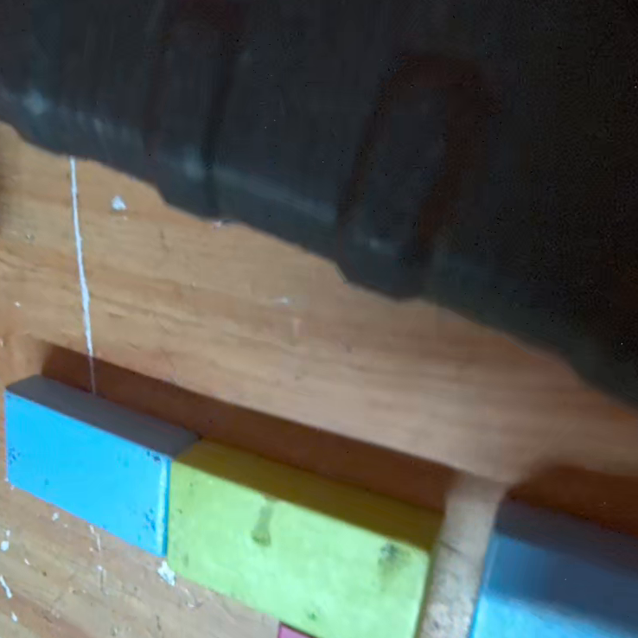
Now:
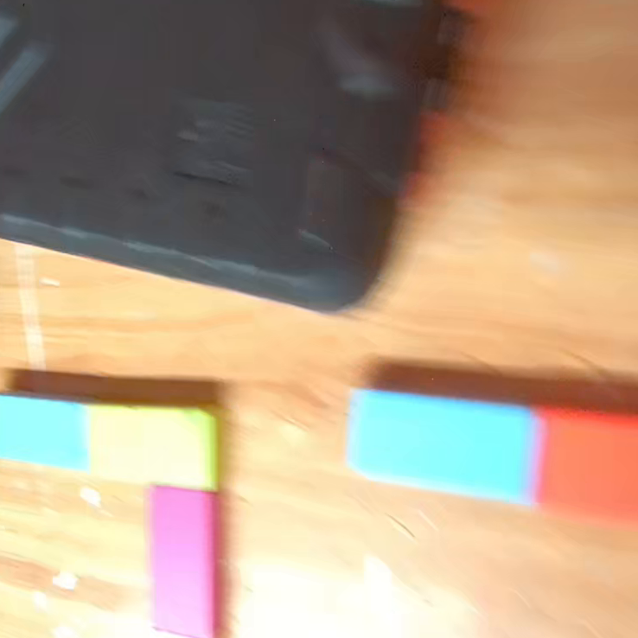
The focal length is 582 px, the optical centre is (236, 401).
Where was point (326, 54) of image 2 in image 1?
out of view
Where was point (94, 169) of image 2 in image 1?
out of view
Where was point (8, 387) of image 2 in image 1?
[43, 375]
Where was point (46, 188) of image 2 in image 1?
[122, 30]
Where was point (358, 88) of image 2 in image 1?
out of view
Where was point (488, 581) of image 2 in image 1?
out of view
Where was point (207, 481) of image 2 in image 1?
out of view
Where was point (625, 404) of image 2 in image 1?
out of view
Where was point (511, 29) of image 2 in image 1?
out of view
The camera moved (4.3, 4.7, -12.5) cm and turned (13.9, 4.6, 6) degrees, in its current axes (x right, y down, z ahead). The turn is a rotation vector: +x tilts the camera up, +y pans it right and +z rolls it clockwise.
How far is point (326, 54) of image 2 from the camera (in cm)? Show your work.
Match in image 1: out of view, so can't triangulate
Depth ≈ 16.2 cm
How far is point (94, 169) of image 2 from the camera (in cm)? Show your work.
Match in image 1: out of view, so can't triangulate
Depth ≈ 19.7 cm
